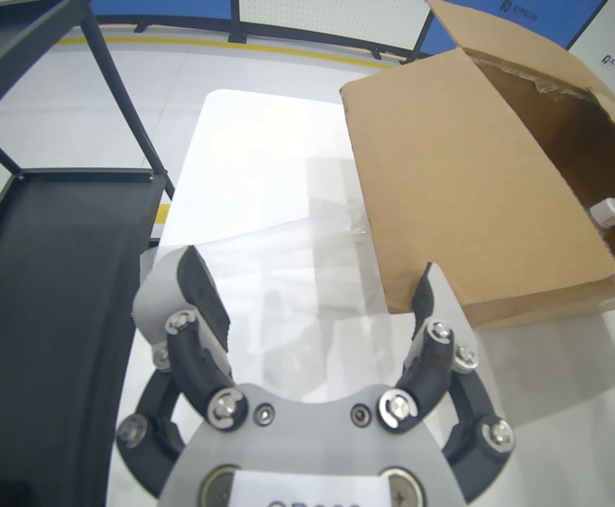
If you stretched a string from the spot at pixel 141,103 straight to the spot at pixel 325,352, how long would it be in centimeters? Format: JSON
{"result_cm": 172.0}
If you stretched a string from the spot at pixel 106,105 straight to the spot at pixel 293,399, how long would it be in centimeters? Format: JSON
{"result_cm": 177.2}
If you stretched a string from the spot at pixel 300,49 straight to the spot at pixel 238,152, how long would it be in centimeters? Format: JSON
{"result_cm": 214.4}
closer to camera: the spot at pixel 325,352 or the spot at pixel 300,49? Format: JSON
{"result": "spot at pixel 325,352"}
